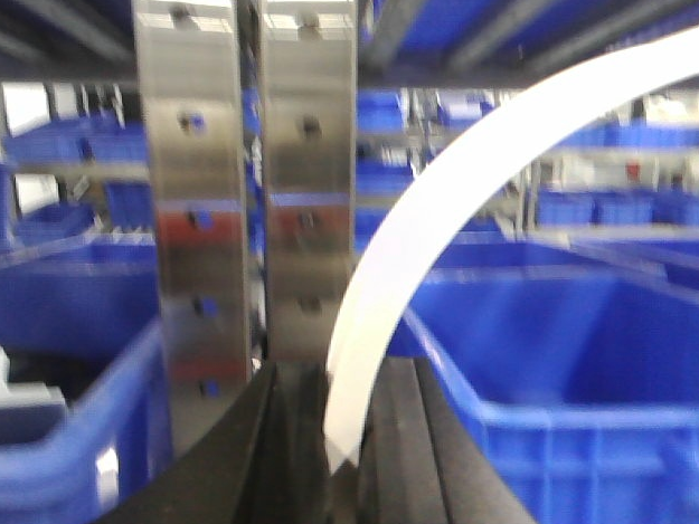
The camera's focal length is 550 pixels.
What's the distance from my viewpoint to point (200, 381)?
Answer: Point (200, 381) sits about 12.1 in away.
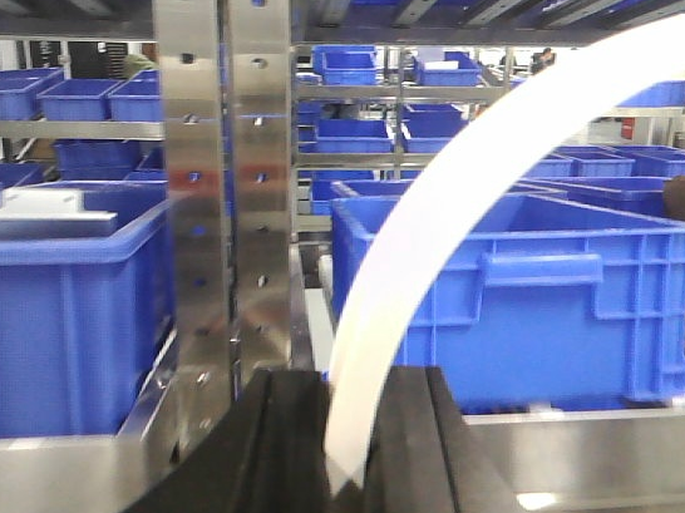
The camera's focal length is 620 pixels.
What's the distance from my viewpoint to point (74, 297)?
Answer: Point (74, 297) sits about 18.1 in away.
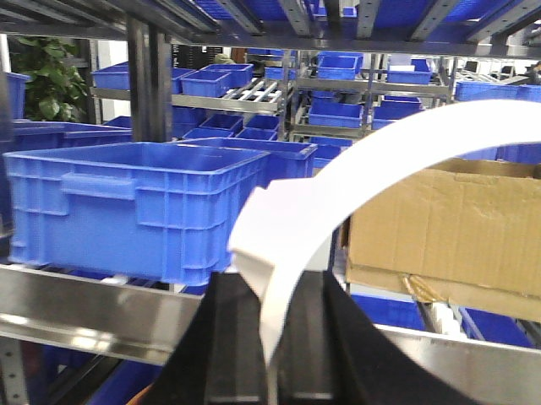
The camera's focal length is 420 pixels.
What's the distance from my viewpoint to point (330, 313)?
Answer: Point (330, 313) sits about 3.7 in away.
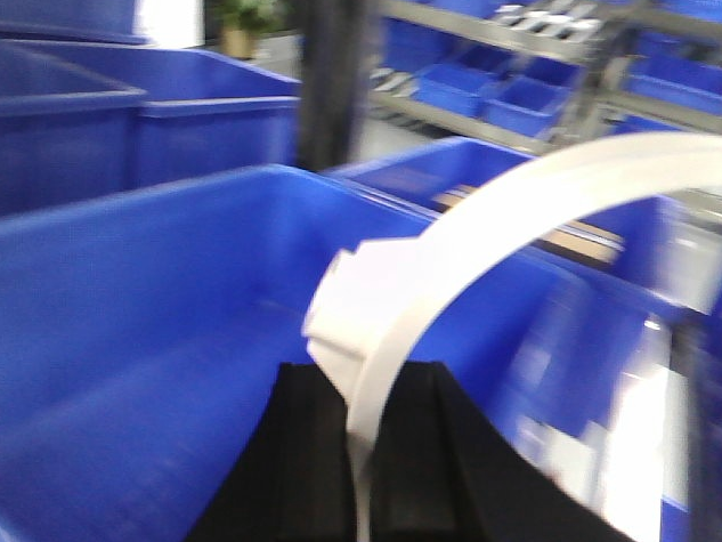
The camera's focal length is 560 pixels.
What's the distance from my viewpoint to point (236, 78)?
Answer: Point (236, 78) sits about 37.0 in away.
